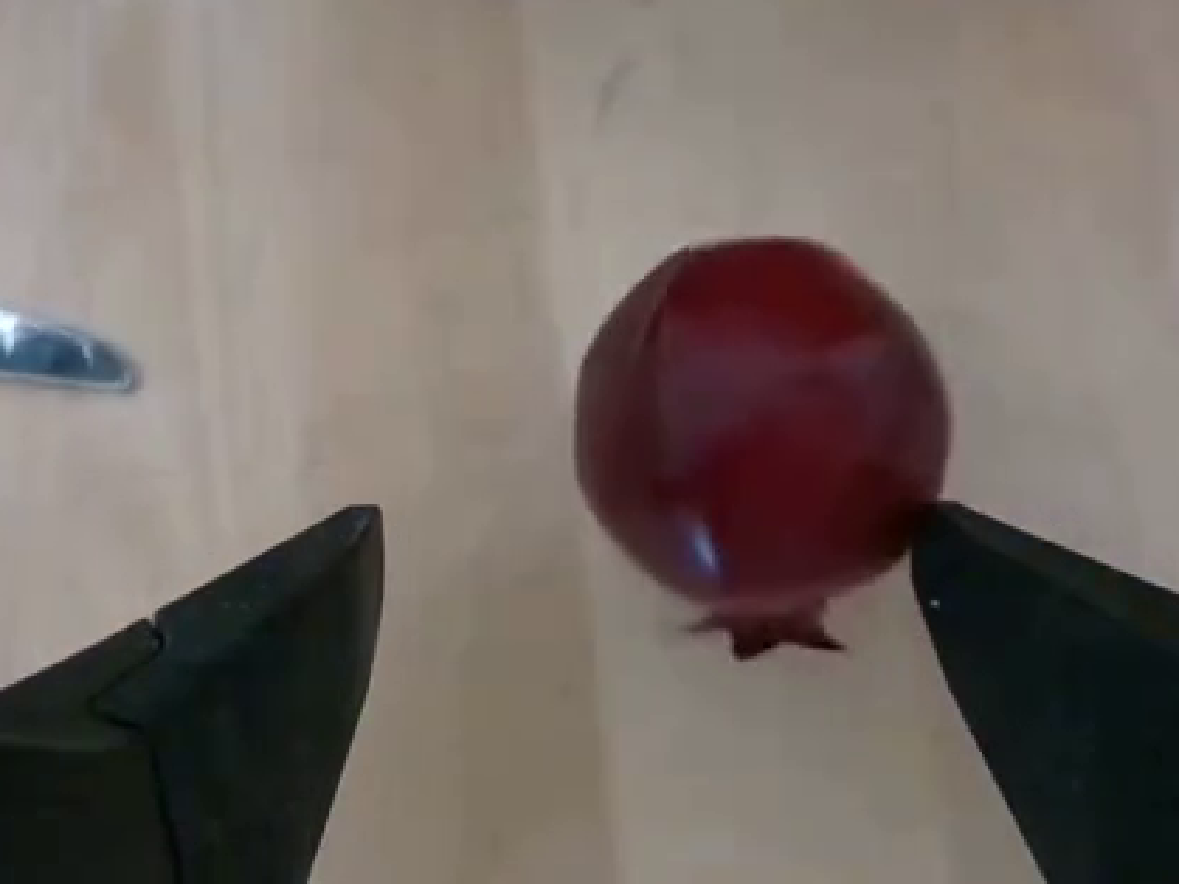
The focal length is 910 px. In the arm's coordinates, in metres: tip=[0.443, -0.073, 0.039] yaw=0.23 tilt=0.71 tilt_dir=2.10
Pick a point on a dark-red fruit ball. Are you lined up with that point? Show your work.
Dark-red fruit ball: at (758, 426)
Spot straight below the gripper: (648, 539)
Error right in the image ~ 0.014 m
Error up in the image ~ 0.012 m
Image right, in the arm's axes = (cos(yaw), sin(yaw)) = (cos(0.23), sin(0.23)) = (0.974, 0.228)
Image up, in the arm's axes = (-sin(yaw), cos(yaw)) = (-0.228, 0.974)
Move = error right * image right + error up * image up = 0.014 * (0.974, 0.228) + 0.012 * (-0.228, 0.974) = (0.011, 0.015) m
Goal = tip + move = (0.443, -0.073) + (0.011, 0.015) = (0.454, -0.058) m
Length of the move = sqrt(0.011**2 + 0.015**2) = 0.019 m
Lined up (within 0.02 m)? 0.019 < 0.02, so yes
